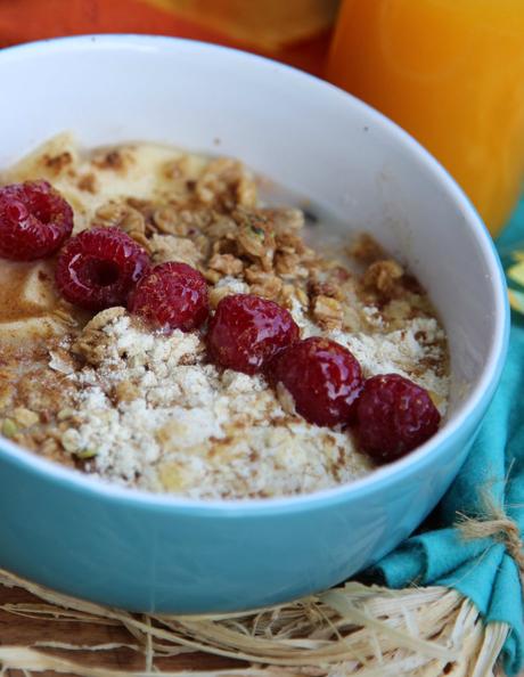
What is the depth value of the red raspberry at x=99, y=268 in centimetres? -> 33.9
Say the depth of the spot at x=263, y=459. (Unit: centimetres) -> 30.5
From the camera, how far is the spot at x=286, y=376 in centimetres? -> 32.0
Depth to the spot at x=187, y=157, please. (Unit: centimetres) -> 39.1
I'd like to know the distance between the spot at x=423, y=42 and the red raspberry at x=99, y=268. (Unit: centimetres) -> 11.5
